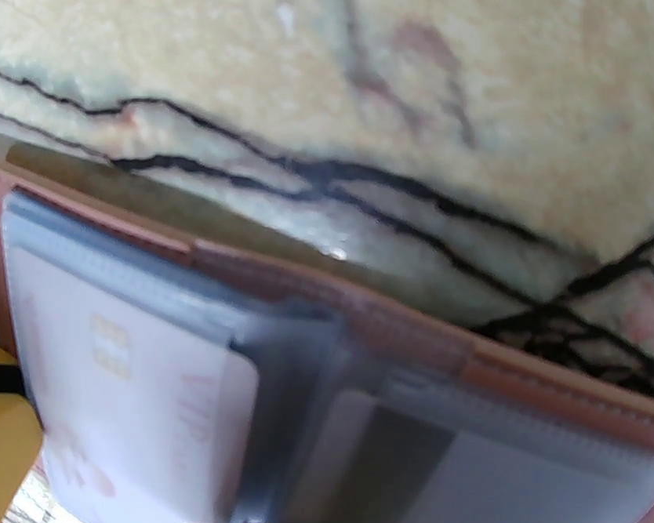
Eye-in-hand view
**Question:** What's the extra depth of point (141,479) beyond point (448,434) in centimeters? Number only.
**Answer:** 2.9

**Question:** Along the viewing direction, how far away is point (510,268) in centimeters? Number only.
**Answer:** 6.9

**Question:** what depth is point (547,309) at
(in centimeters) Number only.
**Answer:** 6.9

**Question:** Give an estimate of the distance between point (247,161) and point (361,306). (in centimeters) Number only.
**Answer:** 2.7

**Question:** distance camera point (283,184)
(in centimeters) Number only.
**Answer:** 7.6

